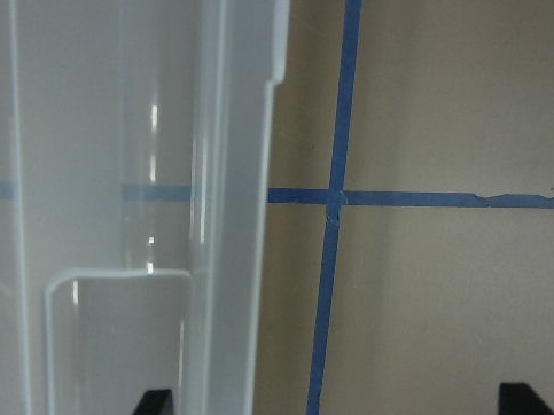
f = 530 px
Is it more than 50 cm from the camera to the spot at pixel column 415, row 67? No
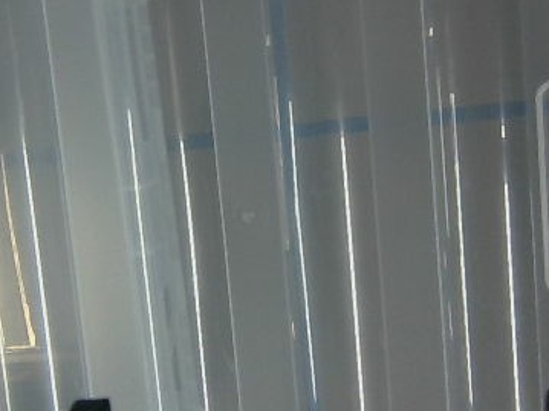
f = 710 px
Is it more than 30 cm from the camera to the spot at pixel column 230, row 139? Yes
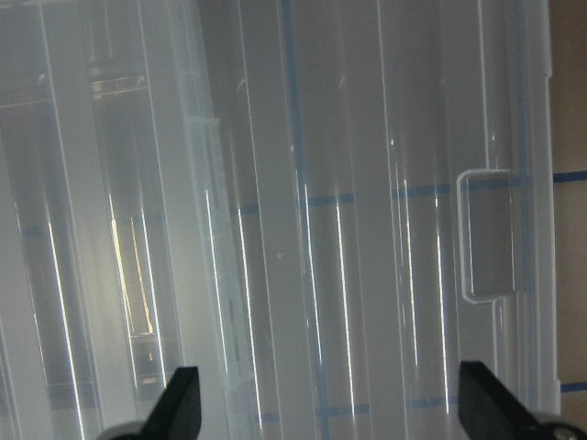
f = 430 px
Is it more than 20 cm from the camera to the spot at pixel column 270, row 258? Yes
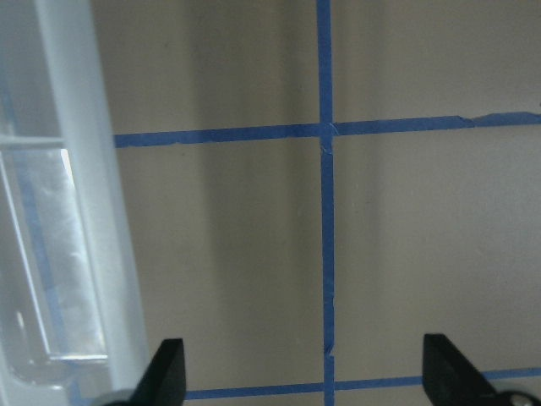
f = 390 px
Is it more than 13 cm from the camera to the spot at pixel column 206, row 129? Yes
